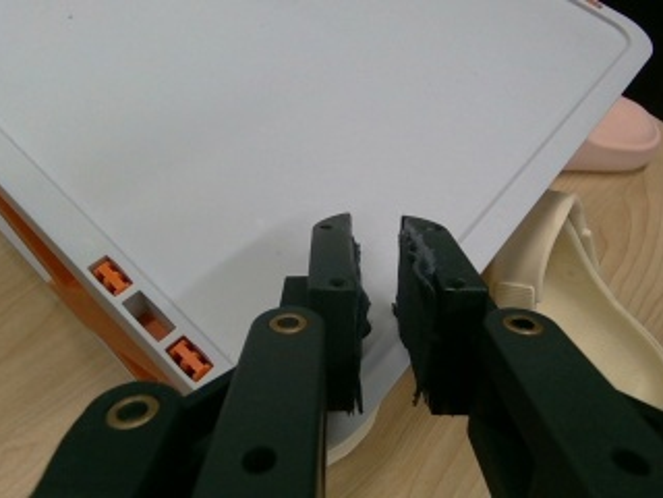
(1) Work out how far the point at (131, 243) is from the camera's viewpoint. A rough figure will do. Write numbers in words.
Solution: ninety-three millimetres
(2) Is the camera more than 40 millimetres away from the point at (384, 380)?
Solution: yes
(3) Estimate how far the point at (378, 231) lies from the point at (438, 65) in the physical scene. A rough figure will do. Write numbers in words.
Solution: eighty-six millimetres
(4) I'd like the distance from the camera to the point at (438, 65). A rough figure will do. Write numbers in words.
Solution: one hundred sixty-three millimetres
(5) How far apart, point to point, are the point at (367, 171) and the point at (131, 243)? A rough figure will do. Write numbers in words.
Solution: sixty-two millimetres
(6) Find the real distance, not the image one, between the point at (597, 438) and the point at (208, 75). A rough figure will do. Write numbers in words.
Solution: one hundred twenty-four millimetres
